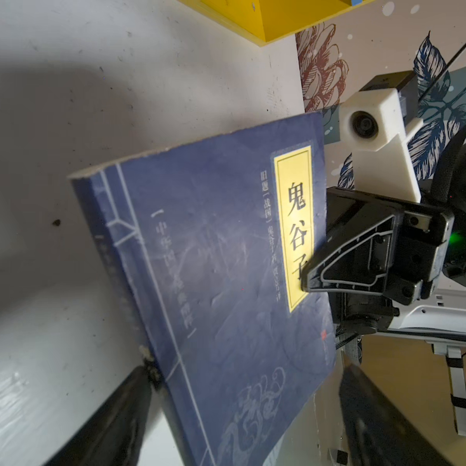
[request] In the picture from the camera on the wrist, what's the up/down difference between the navy book at x=206, y=220 and the gripper's direction line (mm)?
[reply] Offset is 42 millimetres up.
[request] Is the navy book at x=206, y=220 on the gripper's right or left side?
[reply] That's left.
[request] Is the navy book at x=206, y=220 beyond where the jaws end up after a 80 millimetres advance along their pointing direction? (Y/N)
[reply] N
